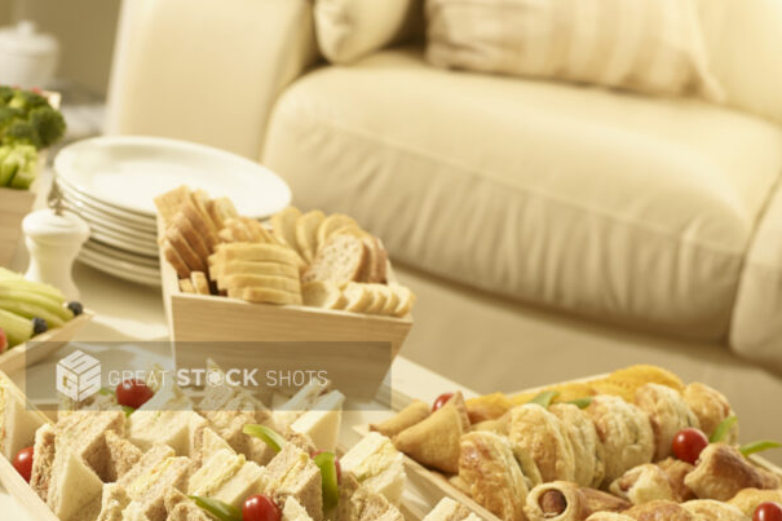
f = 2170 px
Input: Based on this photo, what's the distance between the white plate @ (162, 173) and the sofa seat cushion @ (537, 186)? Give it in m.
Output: 0.54
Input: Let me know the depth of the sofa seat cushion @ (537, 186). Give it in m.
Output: 2.33
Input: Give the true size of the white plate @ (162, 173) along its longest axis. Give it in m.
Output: 0.21
